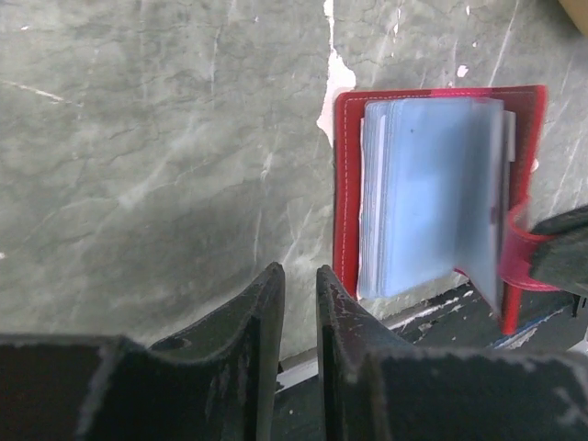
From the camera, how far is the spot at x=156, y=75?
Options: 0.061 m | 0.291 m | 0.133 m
0.133 m
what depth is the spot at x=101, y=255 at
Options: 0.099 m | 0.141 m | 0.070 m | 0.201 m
0.141 m
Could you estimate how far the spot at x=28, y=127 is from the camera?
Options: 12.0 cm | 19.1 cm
12.0 cm
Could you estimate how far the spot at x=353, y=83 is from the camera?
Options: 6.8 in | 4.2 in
6.8 in
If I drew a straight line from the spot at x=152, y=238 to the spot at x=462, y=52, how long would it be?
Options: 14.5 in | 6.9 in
6.9 in
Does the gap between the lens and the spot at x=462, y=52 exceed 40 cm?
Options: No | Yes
No
